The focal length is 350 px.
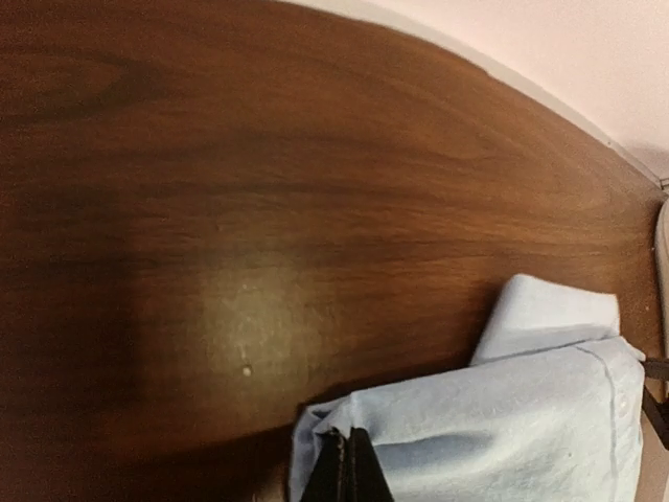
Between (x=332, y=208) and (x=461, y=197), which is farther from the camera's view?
(x=461, y=197)

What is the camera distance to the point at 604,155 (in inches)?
10.38

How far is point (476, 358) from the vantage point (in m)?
0.132

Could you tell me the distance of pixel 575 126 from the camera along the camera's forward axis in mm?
234

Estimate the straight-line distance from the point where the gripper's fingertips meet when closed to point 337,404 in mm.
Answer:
13

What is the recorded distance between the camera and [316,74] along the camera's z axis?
0.385ft

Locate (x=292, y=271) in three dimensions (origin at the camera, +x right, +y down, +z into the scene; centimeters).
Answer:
(-1.5, 0.3, 10.4)

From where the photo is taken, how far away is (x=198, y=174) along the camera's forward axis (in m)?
0.093

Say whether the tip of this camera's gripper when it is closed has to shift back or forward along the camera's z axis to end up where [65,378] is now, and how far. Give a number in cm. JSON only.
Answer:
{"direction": "back", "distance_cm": 2.5}

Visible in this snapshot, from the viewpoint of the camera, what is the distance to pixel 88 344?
0.240 feet

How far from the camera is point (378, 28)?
0.138 m

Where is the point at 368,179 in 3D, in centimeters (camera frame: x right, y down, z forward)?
(0.9, -2.9, 12.2)

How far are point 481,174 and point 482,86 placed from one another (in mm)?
59

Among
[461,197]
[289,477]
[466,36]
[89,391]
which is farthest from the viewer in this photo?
[466,36]

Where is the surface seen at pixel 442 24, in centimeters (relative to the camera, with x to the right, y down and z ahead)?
(5.6, -13.3, 16.1)

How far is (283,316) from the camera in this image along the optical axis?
100mm

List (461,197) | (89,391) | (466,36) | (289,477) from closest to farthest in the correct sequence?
(89,391) → (289,477) → (461,197) → (466,36)

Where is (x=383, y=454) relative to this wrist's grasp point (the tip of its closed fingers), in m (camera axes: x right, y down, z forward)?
(0.011, 0.007, 0.006)

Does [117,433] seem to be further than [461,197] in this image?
No

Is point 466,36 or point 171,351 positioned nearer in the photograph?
point 171,351

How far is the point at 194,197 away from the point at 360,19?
0.112 metres

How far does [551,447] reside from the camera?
0.121 m

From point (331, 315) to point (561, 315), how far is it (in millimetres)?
114

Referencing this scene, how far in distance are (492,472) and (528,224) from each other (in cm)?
12.3

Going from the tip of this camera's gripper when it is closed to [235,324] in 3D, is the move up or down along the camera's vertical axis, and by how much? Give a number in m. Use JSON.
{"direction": "up", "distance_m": 0.035}

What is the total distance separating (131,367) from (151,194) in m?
0.047

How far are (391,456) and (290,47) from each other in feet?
0.480
